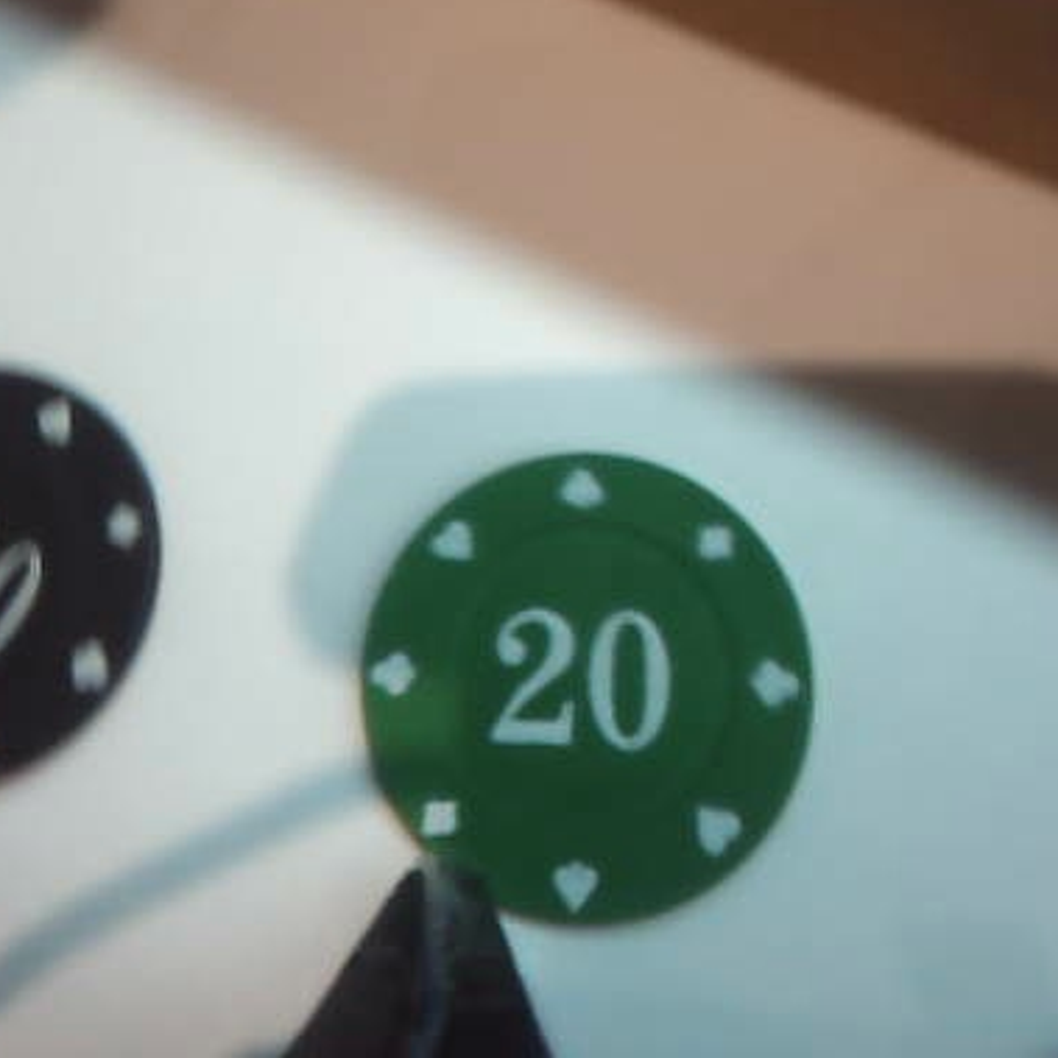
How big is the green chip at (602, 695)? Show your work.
Real size ≈ 3.9 cm
Edge pixels: (411, 545), (769, 826)
Apparent size = √((769 - 411)² + (826 - 545)²) = 455 px
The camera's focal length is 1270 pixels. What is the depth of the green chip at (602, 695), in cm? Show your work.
Depth = focal length · real size / apparent size = 1270 · 3.9 / 455 = 10.9 cm
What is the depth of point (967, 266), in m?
0.114
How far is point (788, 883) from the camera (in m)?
0.104
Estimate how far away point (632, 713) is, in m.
0.107
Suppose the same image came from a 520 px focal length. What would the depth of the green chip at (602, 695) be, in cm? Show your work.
Depth = focal length · real size / apparent size = 520 · 3.9 / 455 = 4.5 cm
